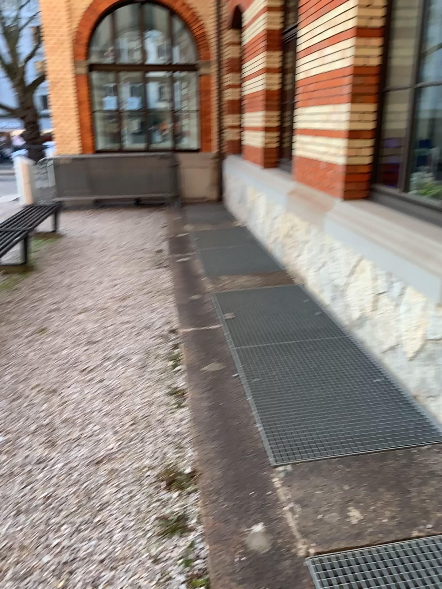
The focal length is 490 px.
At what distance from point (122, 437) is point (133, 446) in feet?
0.36

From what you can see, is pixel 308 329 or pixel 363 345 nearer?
pixel 363 345

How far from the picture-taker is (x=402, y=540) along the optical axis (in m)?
1.93

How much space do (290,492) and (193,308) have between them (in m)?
2.42

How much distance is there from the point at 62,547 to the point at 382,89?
13.1ft

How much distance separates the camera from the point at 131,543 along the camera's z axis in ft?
6.48

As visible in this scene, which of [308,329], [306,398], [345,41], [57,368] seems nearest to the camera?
[306,398]

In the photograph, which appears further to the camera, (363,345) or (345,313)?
(345,313)

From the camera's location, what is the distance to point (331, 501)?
2.12m

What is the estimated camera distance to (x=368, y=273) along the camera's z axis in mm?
3764

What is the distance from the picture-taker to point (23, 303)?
15.4 feet

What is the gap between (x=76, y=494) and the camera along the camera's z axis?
2.25 m

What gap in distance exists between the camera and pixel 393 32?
3.88 m

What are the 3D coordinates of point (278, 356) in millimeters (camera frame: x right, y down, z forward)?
(413, 485, 3445)

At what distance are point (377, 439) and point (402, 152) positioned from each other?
2.42 meters

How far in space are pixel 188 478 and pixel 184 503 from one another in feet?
0.54

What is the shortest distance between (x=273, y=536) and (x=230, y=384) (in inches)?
48.5

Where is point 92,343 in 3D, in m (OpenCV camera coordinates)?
(-1.00, 0.43, 3.82)

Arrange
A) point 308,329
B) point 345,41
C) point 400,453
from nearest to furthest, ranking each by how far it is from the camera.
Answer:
point 400,453
point 308,329
point 345,41

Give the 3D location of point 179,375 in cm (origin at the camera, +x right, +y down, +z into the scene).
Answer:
(-27, 59, 330)

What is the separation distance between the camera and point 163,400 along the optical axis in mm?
3016

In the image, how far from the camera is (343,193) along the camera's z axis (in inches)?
173

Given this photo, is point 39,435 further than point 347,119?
No
